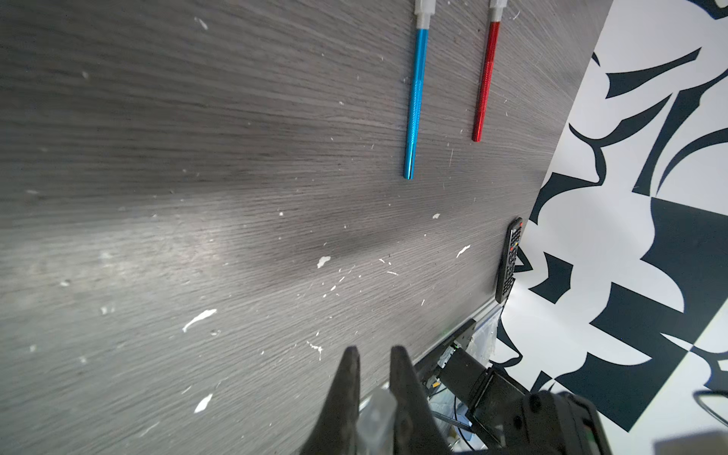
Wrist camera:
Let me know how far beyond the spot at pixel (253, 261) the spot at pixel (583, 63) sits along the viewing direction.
Around 28.7 centimeters.
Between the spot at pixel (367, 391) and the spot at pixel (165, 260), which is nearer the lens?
The spot at pixel (165, 260).
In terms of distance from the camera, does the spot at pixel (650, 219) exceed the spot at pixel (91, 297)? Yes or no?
Yes.
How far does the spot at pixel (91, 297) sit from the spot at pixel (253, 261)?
Around 6.1 centimeters.
